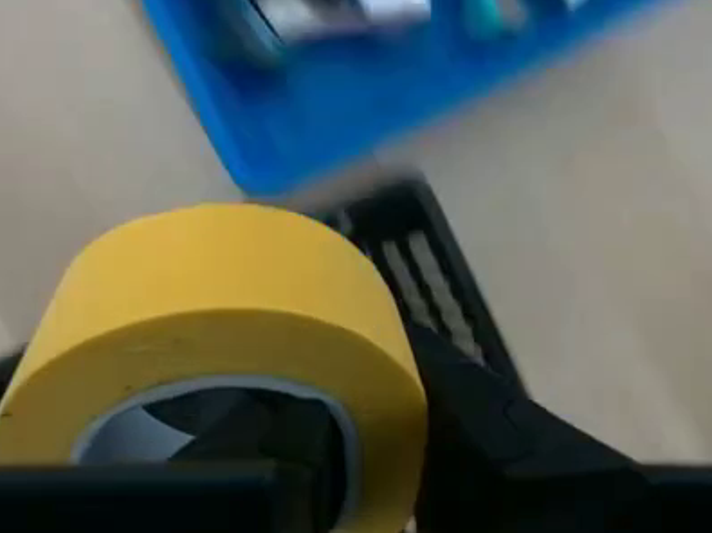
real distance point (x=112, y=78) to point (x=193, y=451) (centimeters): 17.3
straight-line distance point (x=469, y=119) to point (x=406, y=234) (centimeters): 6.6
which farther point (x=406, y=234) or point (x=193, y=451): point (x=406, y=234)
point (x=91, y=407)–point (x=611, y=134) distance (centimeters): 20.2
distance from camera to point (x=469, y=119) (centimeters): 20.9
